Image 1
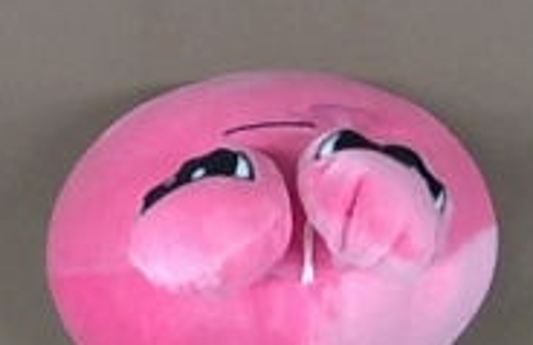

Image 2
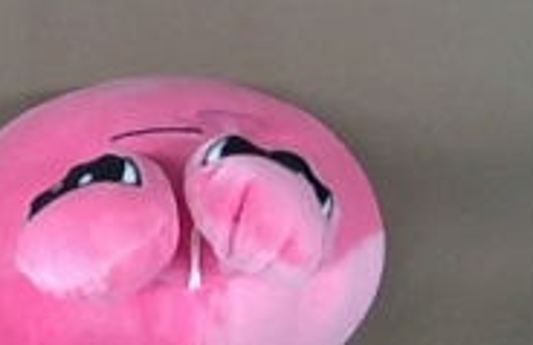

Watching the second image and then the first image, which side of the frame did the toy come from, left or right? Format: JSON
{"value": "left"}
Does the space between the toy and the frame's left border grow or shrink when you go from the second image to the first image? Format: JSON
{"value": "grow"}
